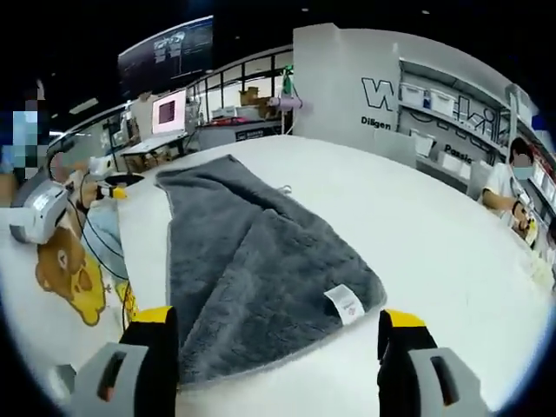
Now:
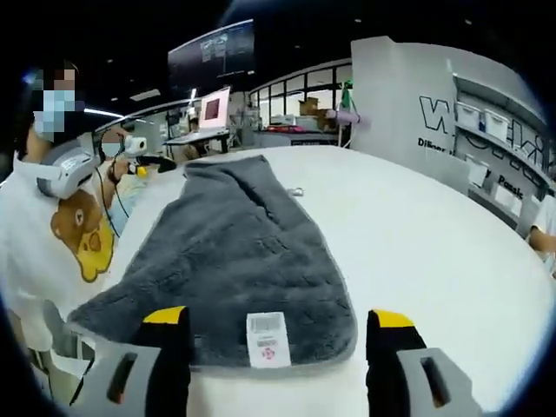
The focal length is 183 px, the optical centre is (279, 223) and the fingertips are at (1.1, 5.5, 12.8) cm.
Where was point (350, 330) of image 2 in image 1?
[380, 283]
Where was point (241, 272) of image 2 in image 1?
[293, 267]
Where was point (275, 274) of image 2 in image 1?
[319, 261]
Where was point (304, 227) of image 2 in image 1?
[318, 221]
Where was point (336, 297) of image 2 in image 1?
[362, 266]
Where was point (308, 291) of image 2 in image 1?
[343, 267]
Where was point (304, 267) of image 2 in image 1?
[334, 251]
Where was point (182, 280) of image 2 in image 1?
[254, 288]
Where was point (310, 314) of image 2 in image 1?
[351, 281]
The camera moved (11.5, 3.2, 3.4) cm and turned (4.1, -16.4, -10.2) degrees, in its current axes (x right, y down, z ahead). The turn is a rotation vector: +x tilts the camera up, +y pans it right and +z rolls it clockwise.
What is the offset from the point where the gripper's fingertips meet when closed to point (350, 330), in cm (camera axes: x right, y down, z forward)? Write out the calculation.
Same point in image 1: (380, 283)
Lens distortion: too large to triangulate
Depth by eye ≈ 12.9 cm
Right of the camera ≈ 6.1 cm
Down from the camera ≈ 9.2 cm
Offset = (right, down, depth) - fingertips = (6.1, 9.2, 12.9) - (1.1, 5.5, 12.8) = (5.0, 3.7, 0.1) cm
Would closing now pinch that exact spot? no
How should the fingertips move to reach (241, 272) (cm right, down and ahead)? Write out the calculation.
Same point in image 1: (293, 267)
Lens distortion: small
Without the rotation = (293, 267) rotated by (-4.1, 16.4, 10.2) degrees = (339, 291)
Disparity in x = 339 - 241 = 98 px
Pixels from centre = 339 - 279 = 60 px
Depth = (focal length * move right - pixels from centre * move ahead) / disparity = (183 * 11.5 - 60 * 3.4) / 98 = (2104.5 - 204) / 98 = 1900.5 / 98 = 19.4 cm
Right of the camera ≈ -4.2 cm
Down from the camera ≈ 5.4 cm
Offset = (right, down, depth) - fingertips = (-4.2, 5.4, 19.4) - (1.1, 5.5, 12.8) = (-5.3, -0.1, 6.6) cm
Would closing now pinch that exact spot? no
